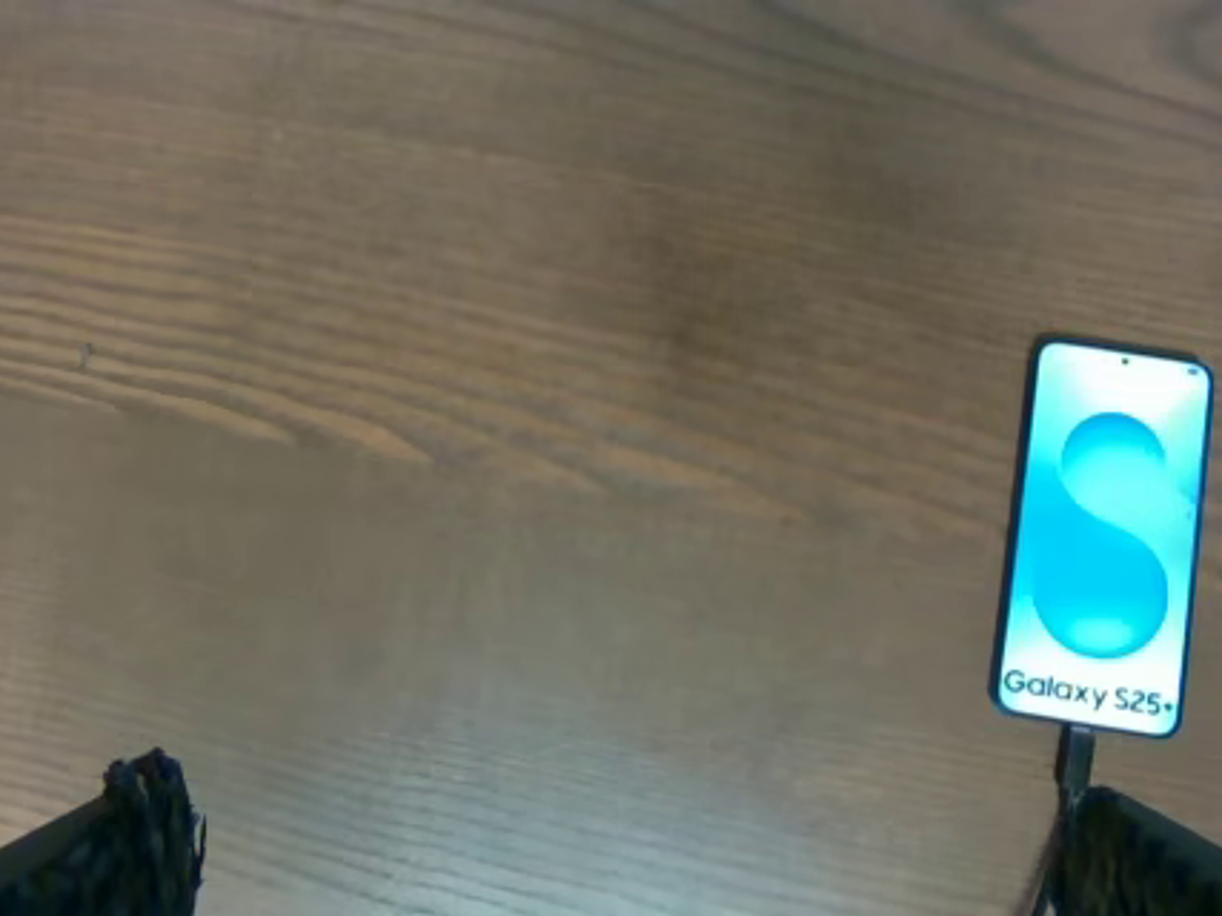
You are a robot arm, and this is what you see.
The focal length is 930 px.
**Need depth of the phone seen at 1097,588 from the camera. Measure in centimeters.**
37.5 cm

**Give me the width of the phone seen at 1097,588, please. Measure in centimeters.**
7.6 cm

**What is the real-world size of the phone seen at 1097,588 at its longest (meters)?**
0.157 m

